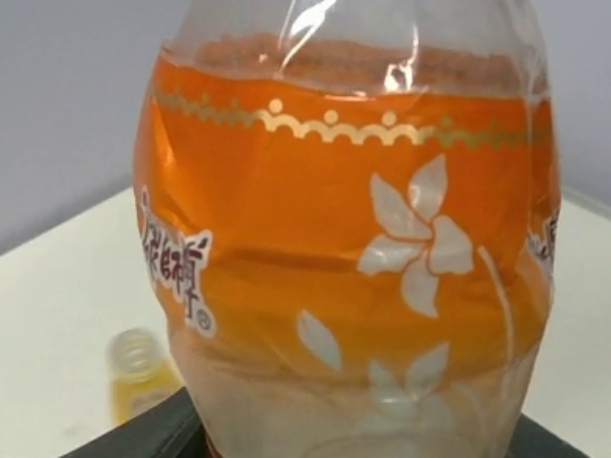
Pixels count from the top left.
The z-distance from the camera to the orange bottle at pixel column 347, row 266 is 6.3 cm.
The Euclidean distance from the orange bottle at pixel column 347, row 266 to the surface at column 373, row 137 measures 1.2 cm.
When the surface at column 95, row 447 and the surface at column 229, row 87 are compared by distance to the camera, the closer is the surface at column 229, row 87.
The image puts the surface at column 366, row 73 at a depth of 6.5 cm.
